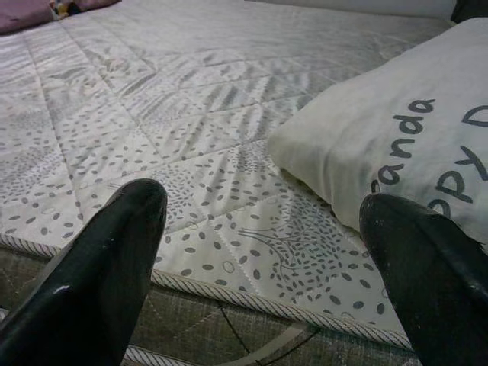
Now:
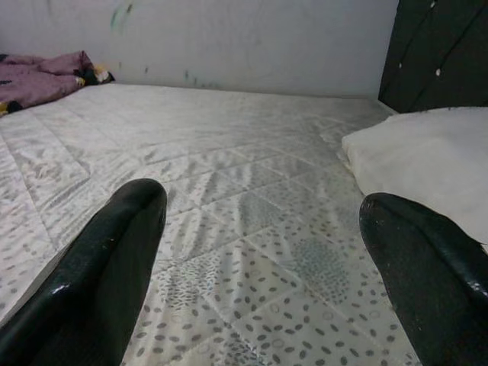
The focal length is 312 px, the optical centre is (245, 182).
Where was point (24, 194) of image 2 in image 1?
[101, 82]
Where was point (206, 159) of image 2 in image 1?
[263, 65]
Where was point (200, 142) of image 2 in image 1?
[255, 50]
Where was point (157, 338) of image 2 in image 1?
[233, 191]
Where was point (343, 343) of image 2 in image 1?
hidden
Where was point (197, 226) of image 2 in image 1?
[260, 117]
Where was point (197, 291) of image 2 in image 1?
[263, 164]
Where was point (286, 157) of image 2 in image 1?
[343, 69]
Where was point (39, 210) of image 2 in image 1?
[117, 95]
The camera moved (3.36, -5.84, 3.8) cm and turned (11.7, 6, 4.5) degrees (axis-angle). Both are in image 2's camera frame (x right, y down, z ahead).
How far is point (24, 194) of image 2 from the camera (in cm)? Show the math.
Match in image 1: (101, 82)
Lens distortion: small
With the camera's turn undone = (101, 82) rotated by (-11.7, -6, -4.5) degrees = (61, 158)
Shift in x = 61 - 24 = 37 px
Pixels from centre = 61 - 245 = -184 px
Depth = (focal length * move right - pixels from centre * move ahead) / shift = (312 * 3.36 - (-184) * 3.8) / 37 = (1048.32 - (-699.2)) / 37 = 1747.52 / 37 = 47.2 cm
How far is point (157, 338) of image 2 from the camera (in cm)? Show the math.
Match in image 1: (233, 191)
Lens distortion: small
With the camera's turn undone = (233, 191) rotated by (-11.7, -6, -4.5) degrees = (202, 259)
Shift in y = 259 - 338 = -79 px
Pixels from centre = 259 - 182 = 77 px
Depth = (focal length * move down - pixels from centre * move ahead) / shift = (312 * (-5.84) - 77 * 3.8) / (-79) = (-1822.08 - 292.6) / (-79) = -2114.68 / (-79) = 26.8 cm
